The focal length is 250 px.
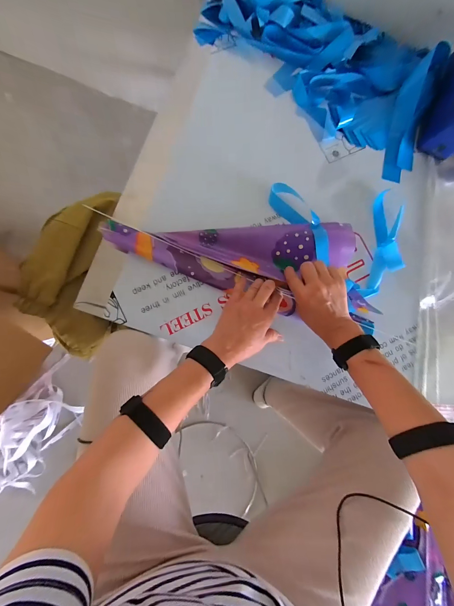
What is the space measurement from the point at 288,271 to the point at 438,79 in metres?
0.509

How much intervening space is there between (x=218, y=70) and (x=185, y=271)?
0.428 m

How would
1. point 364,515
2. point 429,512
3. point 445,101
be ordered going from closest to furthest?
point 429,512 → point 364,515 → point 445,101

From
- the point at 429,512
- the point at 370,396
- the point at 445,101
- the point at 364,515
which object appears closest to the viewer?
the point at 429,512

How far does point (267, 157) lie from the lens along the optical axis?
513 mm

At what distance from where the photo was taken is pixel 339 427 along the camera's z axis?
51.0 centimetres

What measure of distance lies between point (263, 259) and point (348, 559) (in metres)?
0.477

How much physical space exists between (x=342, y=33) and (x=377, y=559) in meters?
0.926

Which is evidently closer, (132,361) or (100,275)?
(132,361)

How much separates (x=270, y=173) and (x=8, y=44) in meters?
1.360

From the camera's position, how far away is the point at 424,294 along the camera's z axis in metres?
0.491

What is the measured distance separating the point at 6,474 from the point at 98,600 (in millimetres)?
685

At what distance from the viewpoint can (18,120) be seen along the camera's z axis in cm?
104.6

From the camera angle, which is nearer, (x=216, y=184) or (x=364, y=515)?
(x=364, y=515)

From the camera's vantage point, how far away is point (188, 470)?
82.4 centimetres

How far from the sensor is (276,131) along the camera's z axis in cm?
51.3

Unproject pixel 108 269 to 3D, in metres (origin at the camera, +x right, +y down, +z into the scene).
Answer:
(-0.210, -0.059, 0.448)

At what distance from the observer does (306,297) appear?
15.65 inches

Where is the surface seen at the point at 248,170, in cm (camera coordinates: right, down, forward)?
(4.3, -26.8, 51.3)

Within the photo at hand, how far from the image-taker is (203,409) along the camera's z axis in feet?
2.805

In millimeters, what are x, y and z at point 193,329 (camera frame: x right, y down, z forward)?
(-60, 48, 452)

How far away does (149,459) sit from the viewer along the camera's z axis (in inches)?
11.51
